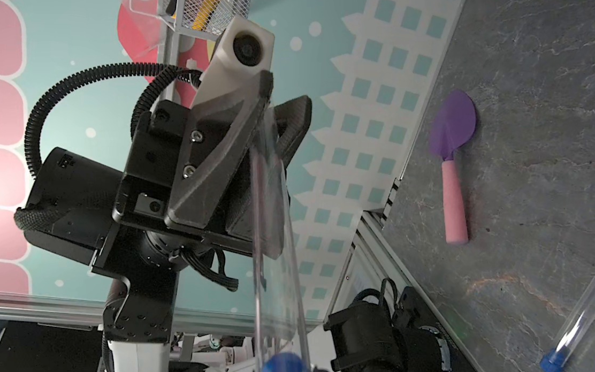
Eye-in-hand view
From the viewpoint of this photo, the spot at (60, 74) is 54.7cm away.
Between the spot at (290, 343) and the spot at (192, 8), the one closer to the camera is the spot at (290, 343).
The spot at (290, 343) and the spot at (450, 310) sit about 44.8cm from each other.
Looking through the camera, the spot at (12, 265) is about 63.7cm away.
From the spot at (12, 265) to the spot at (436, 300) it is 73.6cm.
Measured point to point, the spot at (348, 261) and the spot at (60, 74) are 61.3cm apart.
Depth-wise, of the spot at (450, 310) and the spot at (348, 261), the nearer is the spot at (450, 310).
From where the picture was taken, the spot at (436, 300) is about 50.3cm away.
